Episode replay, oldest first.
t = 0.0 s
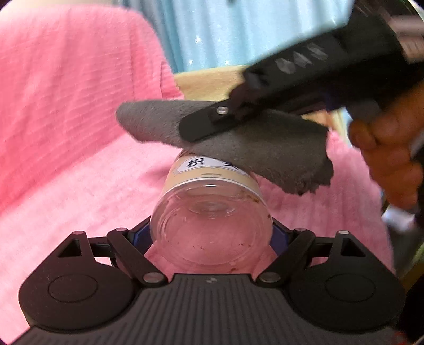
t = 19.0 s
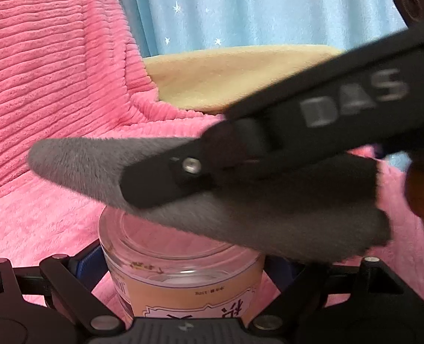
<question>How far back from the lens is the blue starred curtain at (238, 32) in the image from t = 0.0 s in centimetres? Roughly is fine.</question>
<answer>In camera coordinates, the blue starred curtain at (238, 32) in the image from t = 0.0 s has a depth of 55 centimetres.</answer>
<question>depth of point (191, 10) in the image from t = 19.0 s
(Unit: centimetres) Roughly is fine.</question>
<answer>Point (191, 10) in the image from t = 19.0 s has a depth from the camera of 60 centimetres.</answer>
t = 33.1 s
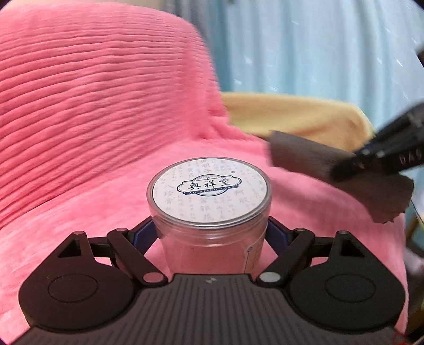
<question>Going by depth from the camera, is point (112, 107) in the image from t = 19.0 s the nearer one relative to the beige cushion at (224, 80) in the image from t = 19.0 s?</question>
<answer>Yep</answer>
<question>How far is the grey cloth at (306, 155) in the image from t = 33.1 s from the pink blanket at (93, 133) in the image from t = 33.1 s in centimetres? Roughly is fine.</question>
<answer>The grey cloth at (306, 155) in the image from t = 33.1 s and the pink blanket at (93, 133) in the image from t = 33.1 s are 37 centimetres apart.</answer>
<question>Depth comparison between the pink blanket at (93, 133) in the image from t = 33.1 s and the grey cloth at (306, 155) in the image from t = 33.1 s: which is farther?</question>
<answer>Comparing how far the pink blanket at (93, 133) in the image from t = 33.1 s and the grey cloth at (306, 155) in the image from t = 33.1 s are from the camera, the farther is the pink blanket.</answer>
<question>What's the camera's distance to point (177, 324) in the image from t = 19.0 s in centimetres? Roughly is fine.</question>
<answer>The scene depth at point (177, 324) in the image from t = 19.0 s is 6 centimetres.</answer>
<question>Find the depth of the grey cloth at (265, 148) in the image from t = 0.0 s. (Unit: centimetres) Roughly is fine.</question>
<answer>The scene depth at the grey cloth at (265, 148) in the image from t = 0.0 s is 13 centimetres.</answer>
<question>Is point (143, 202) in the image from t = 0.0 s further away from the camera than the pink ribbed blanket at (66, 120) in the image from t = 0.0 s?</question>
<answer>Nope</answer>
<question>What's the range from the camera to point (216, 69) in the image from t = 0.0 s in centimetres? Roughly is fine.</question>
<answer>Looking through the camera, point (216, 69) in the image from t = 0.0 s is about 53 centimetres away.</answer>
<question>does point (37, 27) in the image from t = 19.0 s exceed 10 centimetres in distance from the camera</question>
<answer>Yep</answer>
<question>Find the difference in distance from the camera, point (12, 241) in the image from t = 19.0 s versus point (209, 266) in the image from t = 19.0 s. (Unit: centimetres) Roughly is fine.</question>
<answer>The additional distance from the camera to point (12, 241) in the image from t = 19.0 s, beyond point (209, 266) in the image from t = 19.0 s, is 11 centimetres.</answer>
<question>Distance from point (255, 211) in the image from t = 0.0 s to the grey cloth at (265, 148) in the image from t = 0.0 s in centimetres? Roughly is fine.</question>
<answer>Between the grey cloth at (265, 148) in the image from t = 0.0 s and point (255, 211) in the image from t = 0.0 s, the distance is 4 centimetres.</answer>
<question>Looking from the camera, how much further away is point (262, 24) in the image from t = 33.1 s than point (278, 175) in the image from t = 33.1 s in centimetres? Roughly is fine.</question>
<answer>How much farther point (262, 24) in the image from t = 33.1 s is than point (278, 175) in the image from t = 33.1 s from the camera: 16 centimetres.</answer>
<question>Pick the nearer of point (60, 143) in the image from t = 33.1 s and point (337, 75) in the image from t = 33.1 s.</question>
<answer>Of point (337, 75) in the image from t = 33.1 s and point (60, 143) in the image from t = 33.1 s, the one nearer the lens is point (60, 143) in the image from t = 33.1 s.</answer>
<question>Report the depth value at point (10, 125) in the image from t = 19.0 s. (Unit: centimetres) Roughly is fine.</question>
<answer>The camera is separated from point (10, 125) in the image from t = 19.0 s by 30 centimetres.</answer>
